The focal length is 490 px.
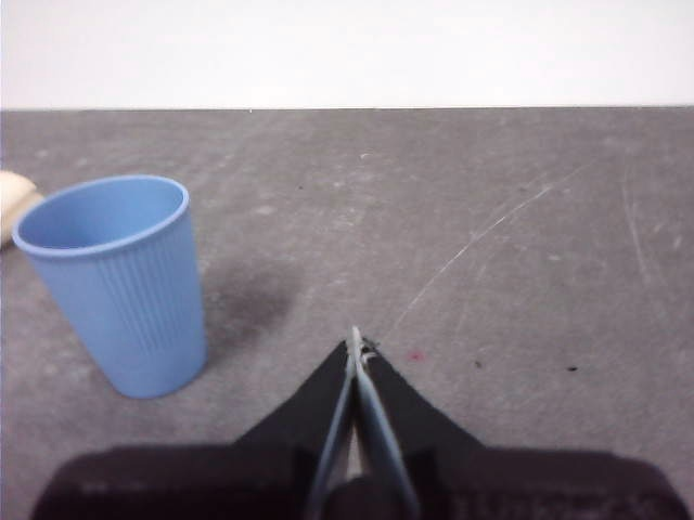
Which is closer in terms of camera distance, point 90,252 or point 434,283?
point 90,252

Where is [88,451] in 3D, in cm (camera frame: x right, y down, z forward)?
(-13.7, 9.9, 25.1)

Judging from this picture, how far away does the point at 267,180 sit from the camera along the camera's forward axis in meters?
0.529

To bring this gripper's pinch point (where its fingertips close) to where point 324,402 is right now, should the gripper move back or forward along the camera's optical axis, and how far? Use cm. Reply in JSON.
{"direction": "back", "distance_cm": 4.0}

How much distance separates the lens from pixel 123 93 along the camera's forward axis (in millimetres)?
763

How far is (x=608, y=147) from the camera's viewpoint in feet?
1.835

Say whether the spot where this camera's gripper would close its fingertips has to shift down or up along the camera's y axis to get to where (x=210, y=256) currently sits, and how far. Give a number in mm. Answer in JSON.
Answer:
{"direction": "up", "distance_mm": 28}

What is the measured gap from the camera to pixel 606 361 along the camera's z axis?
287mm

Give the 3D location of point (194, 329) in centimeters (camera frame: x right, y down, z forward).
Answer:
(-9.1, 4.1, 27.8)

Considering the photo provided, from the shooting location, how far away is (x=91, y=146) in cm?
64.1

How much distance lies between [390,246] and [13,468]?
11.12 inches

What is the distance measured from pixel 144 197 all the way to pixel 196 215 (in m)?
0.191

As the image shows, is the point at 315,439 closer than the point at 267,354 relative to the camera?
Yes

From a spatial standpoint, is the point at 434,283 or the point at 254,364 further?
the point at 434,283

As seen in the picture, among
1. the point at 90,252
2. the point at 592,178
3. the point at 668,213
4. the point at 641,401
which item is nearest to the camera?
the point at 90,252

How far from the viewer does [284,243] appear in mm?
418

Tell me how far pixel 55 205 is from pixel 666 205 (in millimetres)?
473

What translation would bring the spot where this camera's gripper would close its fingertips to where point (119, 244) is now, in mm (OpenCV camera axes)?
(-105, -32, 85)

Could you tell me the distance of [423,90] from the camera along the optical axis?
70.6 cm

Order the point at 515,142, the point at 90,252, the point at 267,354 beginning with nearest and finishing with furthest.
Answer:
the point at 90,252
the point at 267,354
the point at 515,142

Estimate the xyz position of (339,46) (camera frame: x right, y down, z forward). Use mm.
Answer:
(-22, -297, 685)

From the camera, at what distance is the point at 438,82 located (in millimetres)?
697

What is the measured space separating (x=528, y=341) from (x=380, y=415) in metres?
0.239

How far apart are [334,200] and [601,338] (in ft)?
0.884

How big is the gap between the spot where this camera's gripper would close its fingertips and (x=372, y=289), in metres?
0.224

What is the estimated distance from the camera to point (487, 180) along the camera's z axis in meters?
0.502

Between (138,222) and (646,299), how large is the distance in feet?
1.083
